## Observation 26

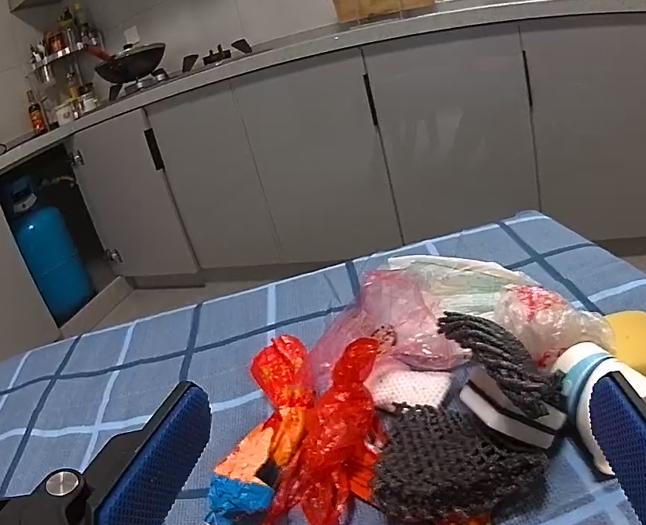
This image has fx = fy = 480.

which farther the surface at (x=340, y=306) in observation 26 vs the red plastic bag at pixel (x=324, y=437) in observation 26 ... The surface at (x=340, y=306) in observation 26.
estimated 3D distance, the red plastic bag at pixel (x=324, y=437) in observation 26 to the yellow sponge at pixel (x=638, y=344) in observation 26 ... 24.8 centimetres.
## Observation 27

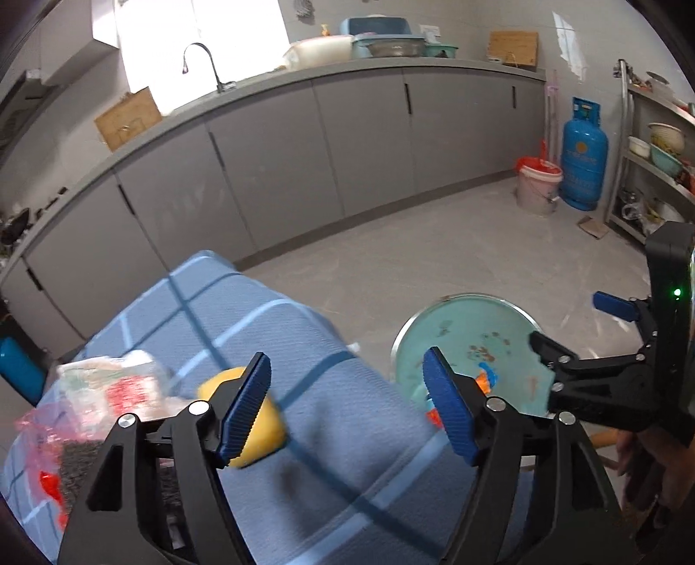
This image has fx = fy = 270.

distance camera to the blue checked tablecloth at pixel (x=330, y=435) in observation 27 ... 16.4 centimetres.
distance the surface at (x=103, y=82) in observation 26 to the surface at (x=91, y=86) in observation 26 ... 17.9 centimetres.
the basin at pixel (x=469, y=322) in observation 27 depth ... 36.5 centimetres.
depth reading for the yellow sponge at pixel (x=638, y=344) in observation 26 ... 31.0 centimetres.
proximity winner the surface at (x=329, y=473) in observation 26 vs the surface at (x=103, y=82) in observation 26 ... The surface at (x=329, y=473) in observation 26.
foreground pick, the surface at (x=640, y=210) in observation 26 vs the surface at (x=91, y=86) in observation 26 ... The surface at (x=640, y=210) in observation 26.
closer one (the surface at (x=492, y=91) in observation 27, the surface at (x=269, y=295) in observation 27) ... The surface at (x=269, y=295) in observation 27.
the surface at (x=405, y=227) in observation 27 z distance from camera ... 120.6 centimetres.
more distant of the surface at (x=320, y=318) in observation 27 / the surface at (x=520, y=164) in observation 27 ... The surface at (x=520, y=164) in observation 27.
